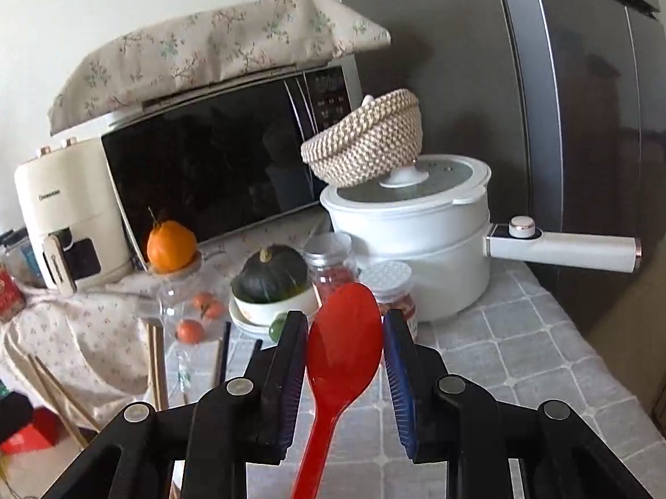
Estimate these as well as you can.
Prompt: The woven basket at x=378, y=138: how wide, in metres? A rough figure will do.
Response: 0.09 m

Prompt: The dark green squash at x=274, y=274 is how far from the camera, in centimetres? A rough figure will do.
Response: 48 cm

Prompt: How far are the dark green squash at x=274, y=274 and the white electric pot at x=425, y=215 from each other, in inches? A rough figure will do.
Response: 9 in

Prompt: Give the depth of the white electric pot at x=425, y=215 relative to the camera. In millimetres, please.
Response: 381 mm

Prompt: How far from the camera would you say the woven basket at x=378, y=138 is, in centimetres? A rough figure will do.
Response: 41 cm

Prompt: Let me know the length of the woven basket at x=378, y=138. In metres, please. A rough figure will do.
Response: 0.16 m

